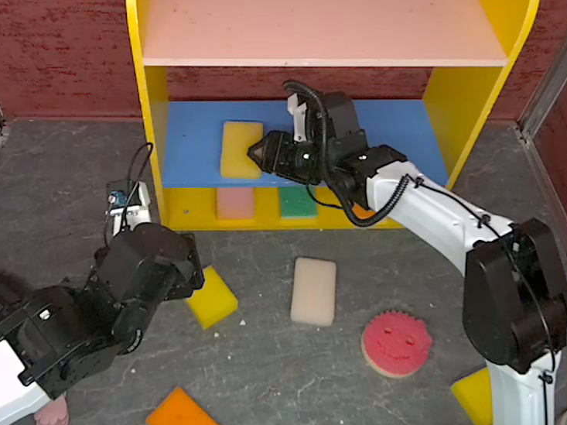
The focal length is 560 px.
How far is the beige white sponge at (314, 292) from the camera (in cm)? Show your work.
Edges: (314, 258), (314, 325)
Actual size: about 12.0 cm
Apparent size = 325 - 258 = 67 px
Depth = focal length * actual size / apparent size = 560 * 12.0 / 67 = 100.3 cm
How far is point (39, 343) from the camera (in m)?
0.47
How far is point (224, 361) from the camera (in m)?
0.90
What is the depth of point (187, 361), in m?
0.90
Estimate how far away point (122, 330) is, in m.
0.53
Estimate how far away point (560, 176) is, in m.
1.17
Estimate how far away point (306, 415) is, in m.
0.84
